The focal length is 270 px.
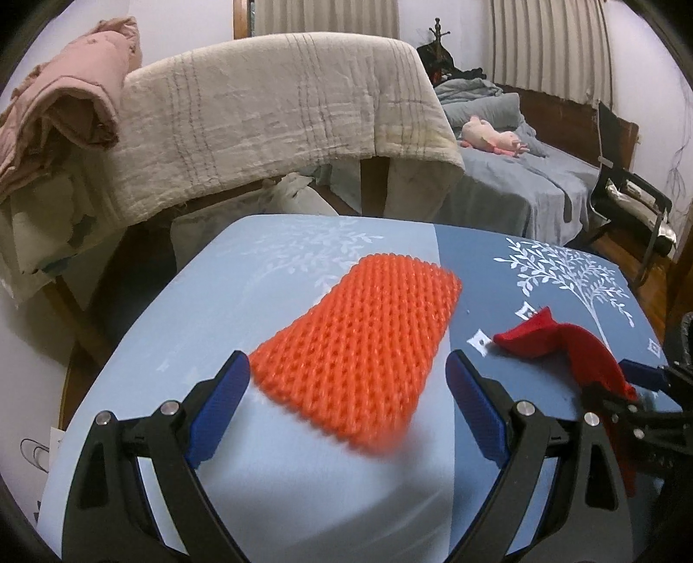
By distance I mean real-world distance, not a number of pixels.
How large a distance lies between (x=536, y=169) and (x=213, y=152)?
1.084 metres

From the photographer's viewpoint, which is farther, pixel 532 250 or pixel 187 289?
pixel 532 250

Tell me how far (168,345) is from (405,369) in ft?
0.607

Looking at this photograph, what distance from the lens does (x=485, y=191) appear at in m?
0.711

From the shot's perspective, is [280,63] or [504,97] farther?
[504,97]

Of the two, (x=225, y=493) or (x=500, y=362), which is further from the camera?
(x=500, y=362)

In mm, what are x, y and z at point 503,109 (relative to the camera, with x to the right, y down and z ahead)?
(899, -1008, 1094)

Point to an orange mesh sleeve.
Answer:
(381, 312)

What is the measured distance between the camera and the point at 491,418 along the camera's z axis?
0.069 metres

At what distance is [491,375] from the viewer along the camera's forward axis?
0.503ft

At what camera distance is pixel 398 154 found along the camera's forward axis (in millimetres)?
482

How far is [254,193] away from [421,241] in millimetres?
1788

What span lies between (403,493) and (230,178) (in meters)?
0.473

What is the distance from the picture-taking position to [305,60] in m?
0.326

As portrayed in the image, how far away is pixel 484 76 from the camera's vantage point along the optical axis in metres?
1.147

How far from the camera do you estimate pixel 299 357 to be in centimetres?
15.2

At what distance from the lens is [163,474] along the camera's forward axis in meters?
0.041

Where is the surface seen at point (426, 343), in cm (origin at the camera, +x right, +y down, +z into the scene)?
(5.0, 3.8, 16.1)
